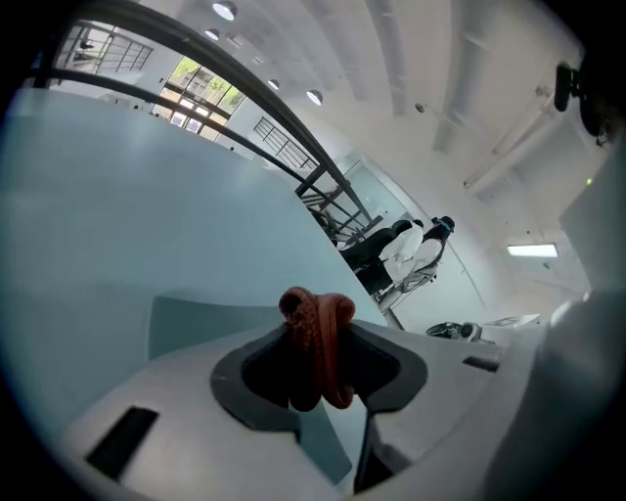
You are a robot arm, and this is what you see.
Question: Let me check the distance from the cloth located at 318,337 to the notebook located at 191,318.
Answer: 106 millimeters

Question: Tell me the distance from the viewpoint to the cloth located at 318,337.
Answer: 80 millimeters

Question: What depth does the camera see the point at 250,133 at?
Answer: 5042 millimeters

Question: Tell me how far it is between the point at 187,206 and the point at 273,150.
Answer: 5928 millimeters

Question: From this vantage point, how far off is the point at 351,277?
Answer: 512 millimeters

Question: Measure how far the point at 351,277 and the point at 250,133 are from each other.
Answer: 7256 millimeters

Question: Taking the point at 187,206 as the closer one, how much farther is the point at 361,286?
Answer: 366 millimeters

